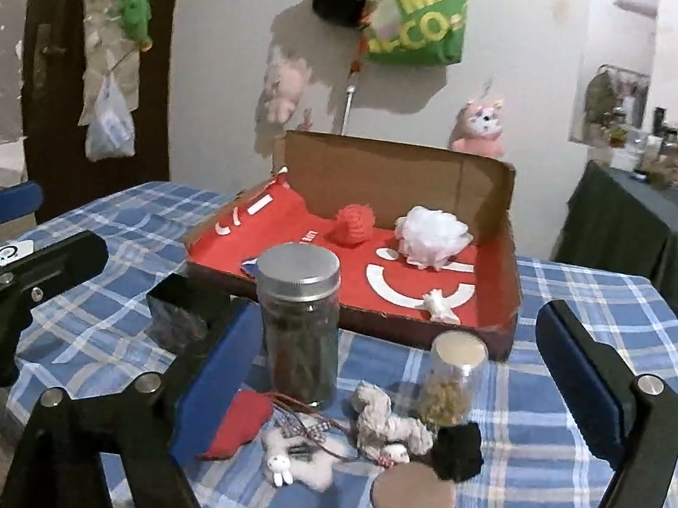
the red pompom at <356, 219> measured width: 2.2in
the red pompom at <356, 219> distance from lens: 20.3in
